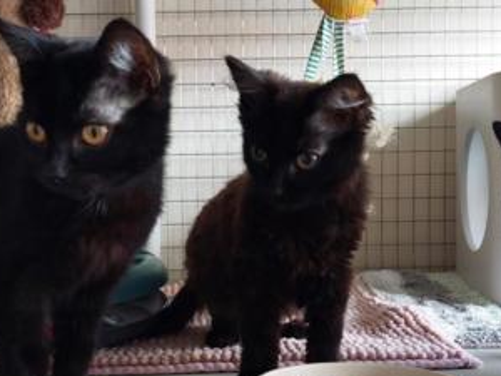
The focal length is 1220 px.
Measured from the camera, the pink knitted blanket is one hundred eight centimetres away.
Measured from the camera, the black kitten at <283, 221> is ninety-two centimetres away.
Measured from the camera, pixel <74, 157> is eighty centimetres away.
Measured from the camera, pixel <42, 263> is eighty-four centimetres away.
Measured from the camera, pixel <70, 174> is eighty centimetres away.
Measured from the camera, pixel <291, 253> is ninety-two centimetres away.
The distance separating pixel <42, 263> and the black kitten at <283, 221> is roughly eighteen centimetres.
